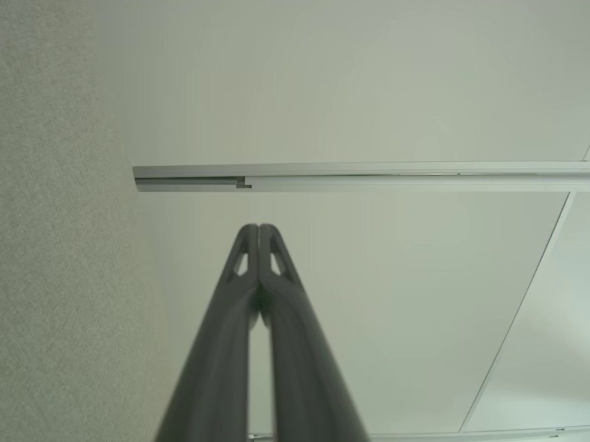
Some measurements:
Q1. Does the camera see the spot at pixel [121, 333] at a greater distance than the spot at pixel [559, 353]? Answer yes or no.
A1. no

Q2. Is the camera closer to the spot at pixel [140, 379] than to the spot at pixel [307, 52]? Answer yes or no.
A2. yes

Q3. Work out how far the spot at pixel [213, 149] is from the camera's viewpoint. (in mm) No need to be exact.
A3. 652

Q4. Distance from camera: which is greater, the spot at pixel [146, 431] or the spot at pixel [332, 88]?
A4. spot at pixel [332, 88]

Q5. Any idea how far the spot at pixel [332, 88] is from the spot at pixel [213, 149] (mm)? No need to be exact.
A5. 267

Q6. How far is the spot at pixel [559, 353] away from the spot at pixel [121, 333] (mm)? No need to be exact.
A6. 1177

